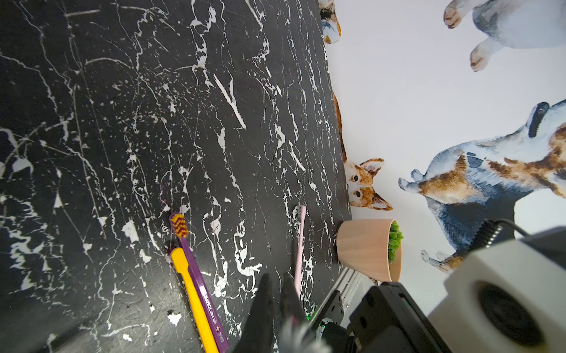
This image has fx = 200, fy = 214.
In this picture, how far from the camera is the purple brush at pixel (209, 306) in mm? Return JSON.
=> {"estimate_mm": 225}
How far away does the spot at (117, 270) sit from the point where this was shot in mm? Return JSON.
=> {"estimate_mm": 182}
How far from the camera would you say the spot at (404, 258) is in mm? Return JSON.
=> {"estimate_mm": 566}
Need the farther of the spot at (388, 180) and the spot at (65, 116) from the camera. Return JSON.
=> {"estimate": "spot at (388, 180)"}
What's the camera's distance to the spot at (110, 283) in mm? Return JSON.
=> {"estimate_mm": 177}
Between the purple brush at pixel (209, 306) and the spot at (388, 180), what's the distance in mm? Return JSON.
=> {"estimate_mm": 519}
